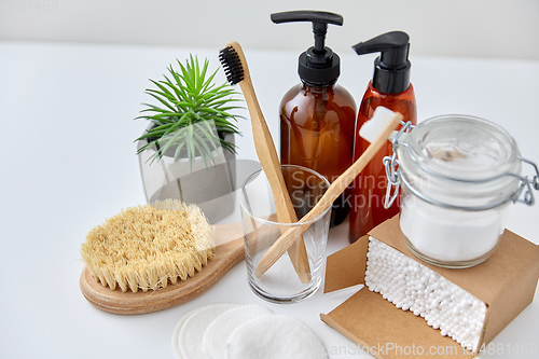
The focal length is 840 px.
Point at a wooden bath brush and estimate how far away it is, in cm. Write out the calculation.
Position in the image: (155, 258)
Endpoints: (80, 279), (242, 236)
Span in pixels = sqrt((242 - 80)^2 + (279 - 236)^2) = 168 px
Actual span: about 12.5 cm
Depth = focal length * actual span / span in pixels = 840 * 12.5 / 168 = 62.5 cm
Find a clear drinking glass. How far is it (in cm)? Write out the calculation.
Position in the image: (273, 230)
Endpoints: (282, 302), (285, 165)
Span in pixels = sqrt((285 - 282)^2 + (302 - 165)^2) = 137 px
Actual span: about 10.3 cm
Depth = focal length * actual span / span in pixels = 840 * 10.3 / 137 = 63.2 cm
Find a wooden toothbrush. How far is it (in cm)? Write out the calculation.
Position in the image: (266, 153)
Endpoints: (230, 43), (307, 282)
Span in pixels = sqrt((307 - 230)^2 + (282 - 43)^2) = 251 px
Actual span: about 18.3 cm
Depth = focal length * actual span / span in pixels = 840 * 18.3 / 251 = 61.2 cm
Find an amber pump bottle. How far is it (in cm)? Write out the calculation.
Position in the image: (317, 110)
Endpoints: (308, 11), (330, 224)
Span in pixels = sqrt((330 - 308)^2 + (224 - 11)^2) = 214 px
Actual span: about 16.4 cm
Depth = focal length * actual span / span in pixels = 840 * 16.4 / 214 = 64.4 cm
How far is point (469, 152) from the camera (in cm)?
54.2
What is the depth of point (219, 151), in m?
0.657
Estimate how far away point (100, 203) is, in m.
0.717
